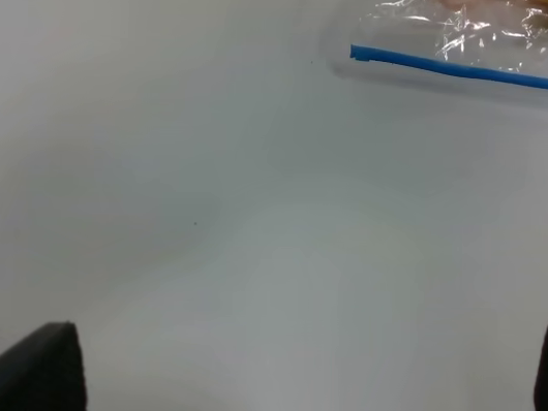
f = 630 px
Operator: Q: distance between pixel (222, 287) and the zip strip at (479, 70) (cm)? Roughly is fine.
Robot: Around 25 cm, point to point.
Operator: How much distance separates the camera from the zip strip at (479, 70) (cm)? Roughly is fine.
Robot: It's 46 cm away.
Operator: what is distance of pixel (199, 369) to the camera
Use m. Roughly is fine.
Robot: That's 0.36 m.
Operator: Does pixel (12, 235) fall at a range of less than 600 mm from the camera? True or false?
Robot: True
